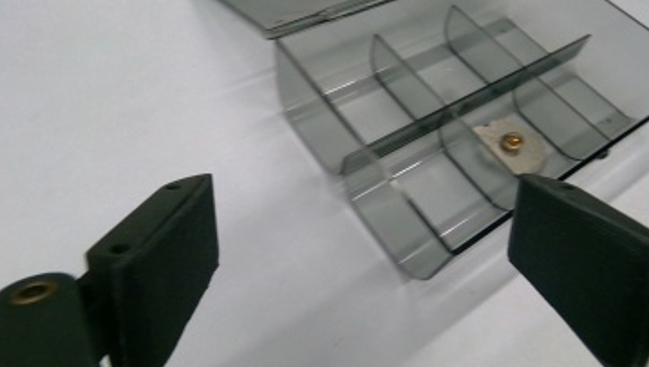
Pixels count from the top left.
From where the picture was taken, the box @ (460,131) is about 19 centimeters away.
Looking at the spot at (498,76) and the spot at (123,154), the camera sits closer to the spot at (123,154).
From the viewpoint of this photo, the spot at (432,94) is 20 centimeters away.
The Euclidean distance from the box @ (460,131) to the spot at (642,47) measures 12 centimeters.
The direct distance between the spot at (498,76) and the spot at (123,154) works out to 21 centimeters.
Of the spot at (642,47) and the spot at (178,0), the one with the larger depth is the spot at (178,0).
